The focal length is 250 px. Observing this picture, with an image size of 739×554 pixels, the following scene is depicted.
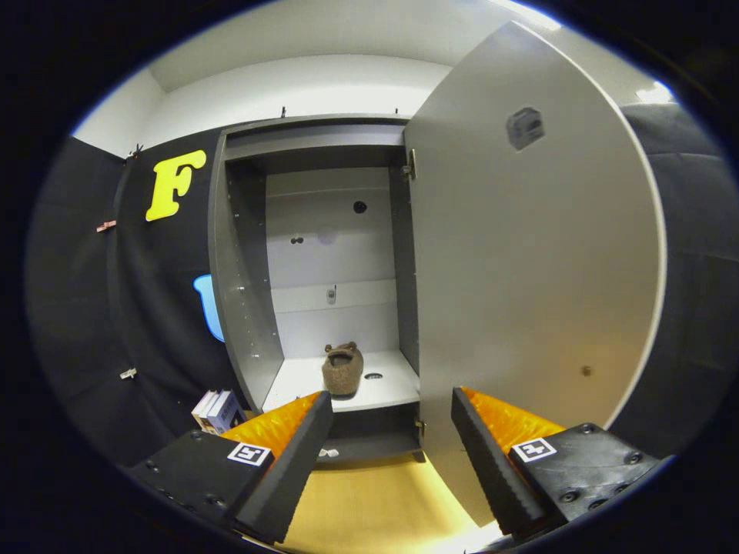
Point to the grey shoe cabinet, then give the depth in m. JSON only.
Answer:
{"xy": [245, 308], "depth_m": 0.480}

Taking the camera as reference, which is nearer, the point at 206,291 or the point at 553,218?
the point at 553,218

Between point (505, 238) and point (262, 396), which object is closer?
point (505, 238)

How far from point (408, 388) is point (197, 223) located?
977mm

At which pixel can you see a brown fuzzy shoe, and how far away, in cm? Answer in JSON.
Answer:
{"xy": [343, 369], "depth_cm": 47.1}

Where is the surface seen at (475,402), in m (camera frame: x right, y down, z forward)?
(0.055, 0.077, 0.111)

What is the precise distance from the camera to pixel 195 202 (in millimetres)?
806

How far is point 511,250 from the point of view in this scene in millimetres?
186

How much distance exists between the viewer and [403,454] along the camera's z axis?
1.492 ft

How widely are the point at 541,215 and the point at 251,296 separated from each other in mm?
548

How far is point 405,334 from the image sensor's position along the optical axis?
619 mm

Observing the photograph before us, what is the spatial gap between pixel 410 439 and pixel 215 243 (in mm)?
664

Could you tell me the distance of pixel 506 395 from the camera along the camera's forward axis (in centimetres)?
18.7

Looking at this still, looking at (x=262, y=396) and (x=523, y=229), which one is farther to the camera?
(x=262, y=396)

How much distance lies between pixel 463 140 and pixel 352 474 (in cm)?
85.1

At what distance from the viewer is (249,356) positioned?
0.444m

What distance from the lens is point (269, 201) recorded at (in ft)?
2.108

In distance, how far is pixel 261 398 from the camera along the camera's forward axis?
0.431 m

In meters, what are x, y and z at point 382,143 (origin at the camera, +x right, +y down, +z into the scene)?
(0.018, -0.287, 0.412)

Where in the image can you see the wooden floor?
(372, 500)
